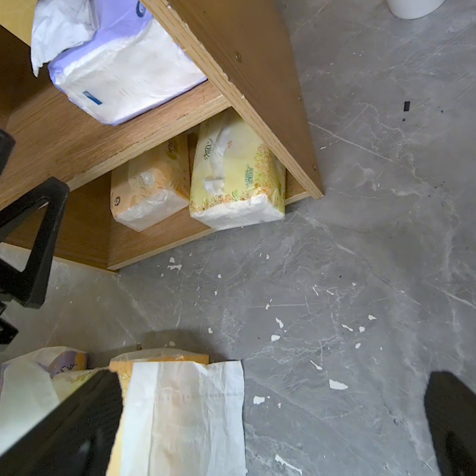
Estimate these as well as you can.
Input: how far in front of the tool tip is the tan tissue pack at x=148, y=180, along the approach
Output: About 28.6 centimetres, forward only.
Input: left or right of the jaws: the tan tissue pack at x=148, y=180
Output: Looks like left.
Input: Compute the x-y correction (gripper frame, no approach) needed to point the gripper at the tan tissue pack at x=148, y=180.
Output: It's 14.0 centimetres left and 6.1 centimetres down.
